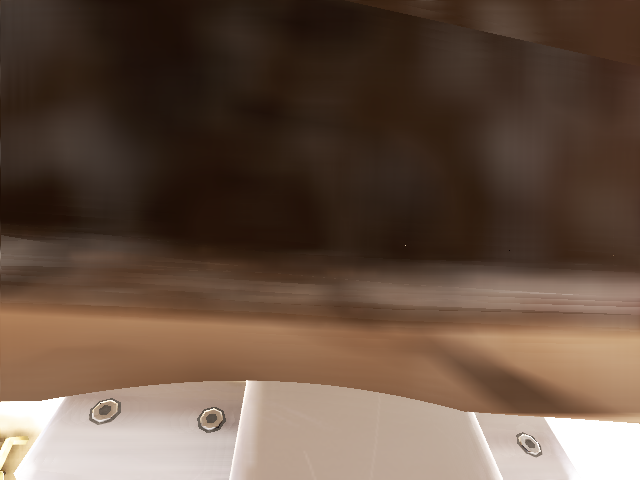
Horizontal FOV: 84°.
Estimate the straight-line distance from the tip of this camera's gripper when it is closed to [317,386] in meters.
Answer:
0.112

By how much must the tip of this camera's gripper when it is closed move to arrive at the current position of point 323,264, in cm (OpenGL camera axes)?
(0.5, 0.5, 12.4)

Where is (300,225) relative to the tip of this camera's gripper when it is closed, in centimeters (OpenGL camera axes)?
(0.3, 0.9, 12.3)

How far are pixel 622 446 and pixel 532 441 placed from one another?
1.246 metres

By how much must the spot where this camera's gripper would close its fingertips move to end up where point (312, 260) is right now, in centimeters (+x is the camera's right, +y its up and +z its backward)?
(0.4, 0.5, 12.4)

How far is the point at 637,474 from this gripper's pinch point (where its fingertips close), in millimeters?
1303

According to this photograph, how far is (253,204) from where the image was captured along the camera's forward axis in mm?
34

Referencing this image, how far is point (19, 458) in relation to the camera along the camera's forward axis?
18.7cm

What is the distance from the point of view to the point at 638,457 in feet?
3.065

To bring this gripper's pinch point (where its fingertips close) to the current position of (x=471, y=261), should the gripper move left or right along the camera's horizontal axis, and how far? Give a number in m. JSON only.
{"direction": "right", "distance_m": 0.020}

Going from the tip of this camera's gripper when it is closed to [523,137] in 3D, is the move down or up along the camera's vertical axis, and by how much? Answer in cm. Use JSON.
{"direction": "up", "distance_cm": 1.8}

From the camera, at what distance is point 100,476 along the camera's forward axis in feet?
0.171

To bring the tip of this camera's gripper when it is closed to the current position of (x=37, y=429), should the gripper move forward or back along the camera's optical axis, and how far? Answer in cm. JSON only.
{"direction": "forward", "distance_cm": 2.9}

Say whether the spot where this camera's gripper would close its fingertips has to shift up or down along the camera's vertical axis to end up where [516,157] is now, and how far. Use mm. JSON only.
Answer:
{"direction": "up", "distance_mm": 16}

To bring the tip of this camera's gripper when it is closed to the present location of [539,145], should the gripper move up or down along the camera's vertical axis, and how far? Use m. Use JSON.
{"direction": "up", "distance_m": 0.017}

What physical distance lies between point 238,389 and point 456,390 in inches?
2.29

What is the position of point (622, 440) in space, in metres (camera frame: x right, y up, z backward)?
(0.793, -0.526, -0.926)

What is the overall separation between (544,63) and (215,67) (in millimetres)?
33

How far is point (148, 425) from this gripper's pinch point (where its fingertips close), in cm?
10.4

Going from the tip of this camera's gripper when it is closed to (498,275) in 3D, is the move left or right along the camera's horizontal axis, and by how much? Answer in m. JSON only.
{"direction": "right", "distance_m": 0.023}
